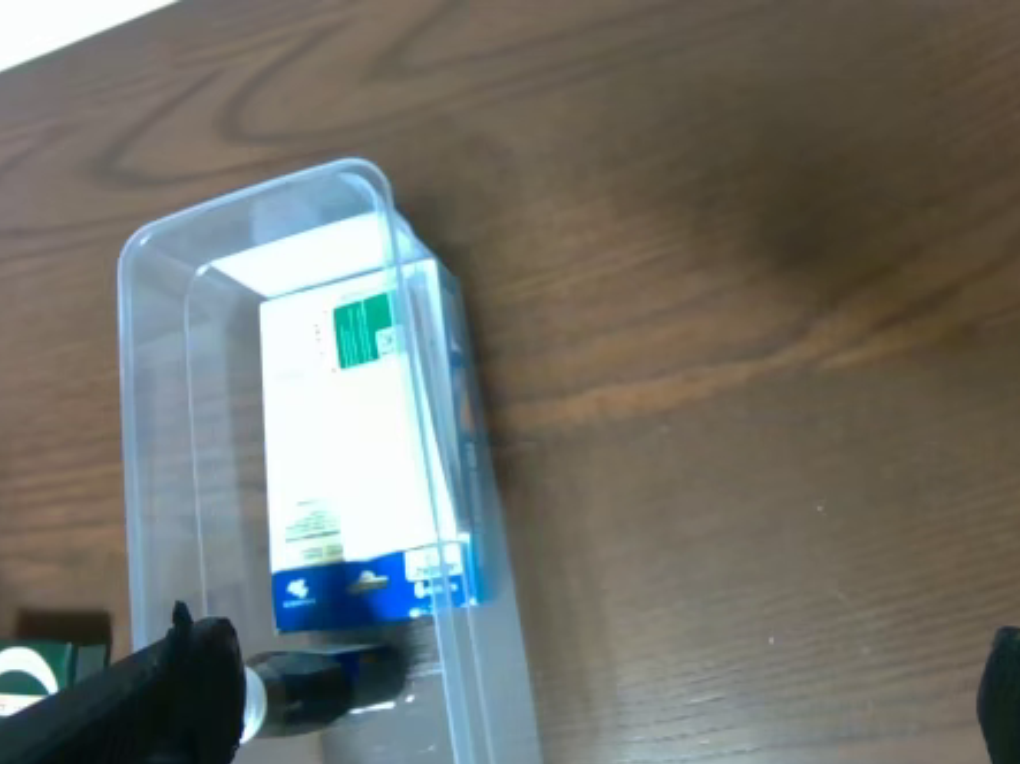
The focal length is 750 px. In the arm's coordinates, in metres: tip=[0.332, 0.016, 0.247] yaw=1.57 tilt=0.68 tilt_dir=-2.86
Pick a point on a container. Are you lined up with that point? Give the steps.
Container: at (424, 760)
Going straight down, the gripper lands at: (738, 607)
Offset right in the image ≈ -0.150 m
Offset up in the image ≈ -0.073 m
Image right, in the arm's axes = (cos(yaw), sin(yaw)) = (cos(1.57), sin(1.57)) = (0.001, 1.000)
Image up, in the arm's axes = (-sin(yaw), cos(yaw)) = (-1.000, 0.001)
Move = offset right * image right + offset up * image up = -0.150 * (0.001, 1.000) + (-0.073) * (-1.000, 0.001) = (0.073, -0.150) m
New position = tip + move = (0.332, 0.016) + (0.073, -0.150) = (0.405, -0.134) m
Distance to move = sqrt(0.073^2 + (-0.150)^2) = 0.167 m
Lined up (within 0.02 m)? 0.167 >= 0.02, so no
